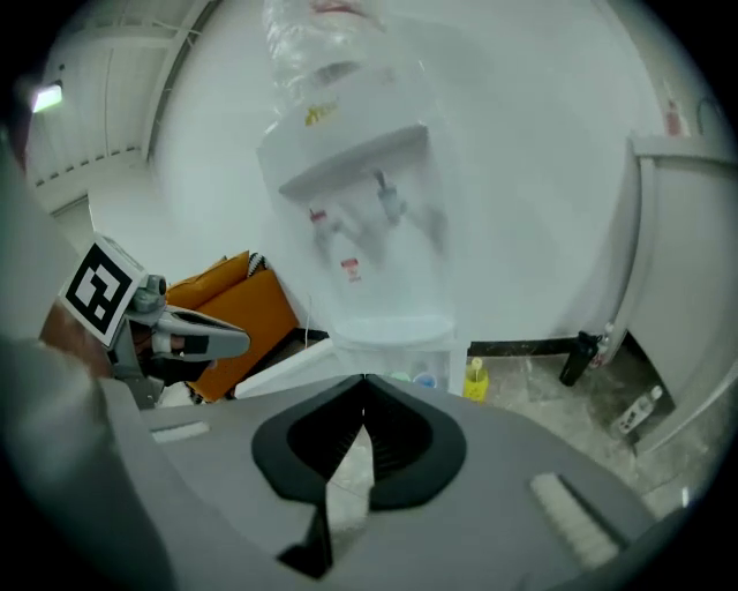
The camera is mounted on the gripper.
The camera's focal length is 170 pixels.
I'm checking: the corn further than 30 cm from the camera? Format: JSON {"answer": null}
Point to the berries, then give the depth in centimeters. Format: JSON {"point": null, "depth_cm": null}
